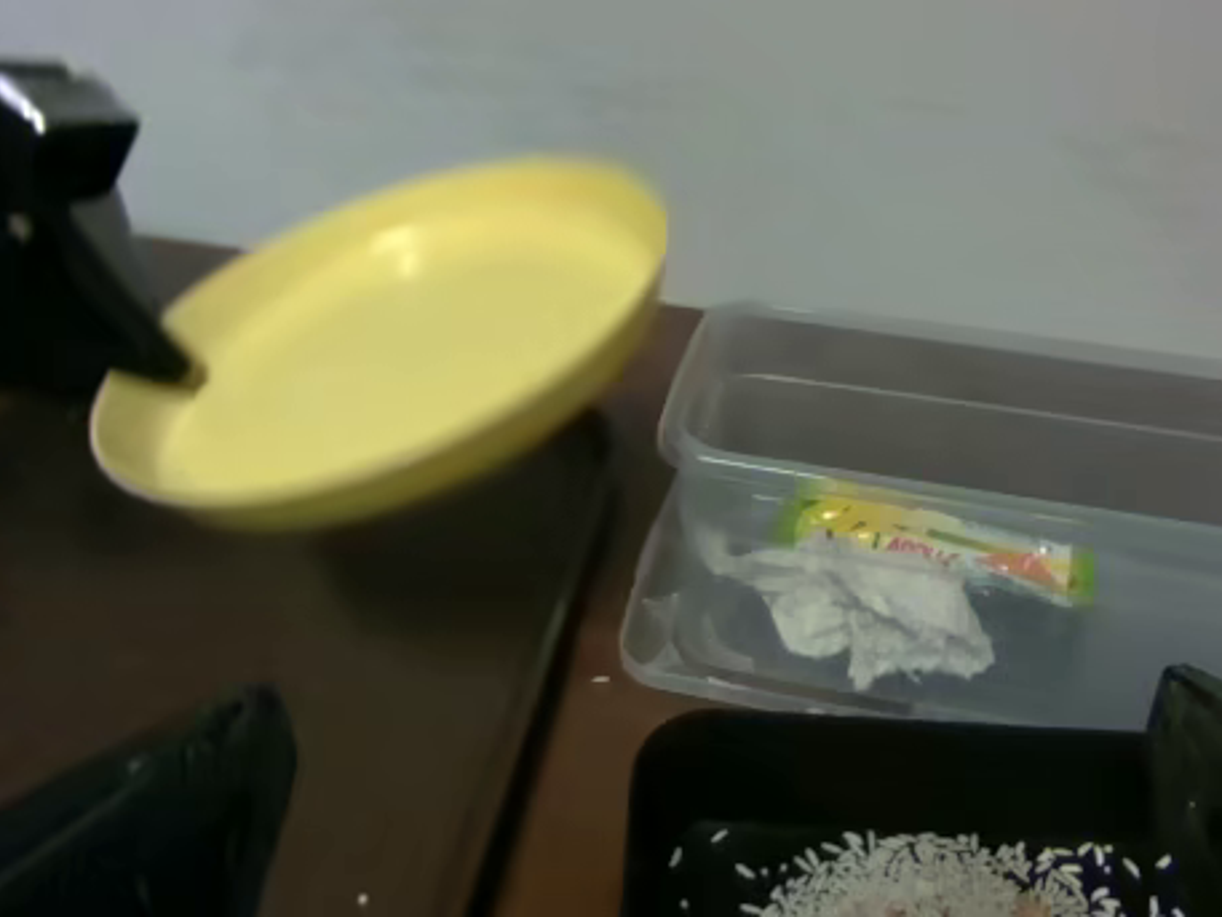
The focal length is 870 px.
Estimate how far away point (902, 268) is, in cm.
57.9
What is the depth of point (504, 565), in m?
0.369
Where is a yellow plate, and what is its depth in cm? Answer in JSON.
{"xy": [407, 338], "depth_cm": 30.9}
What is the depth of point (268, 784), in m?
0.092
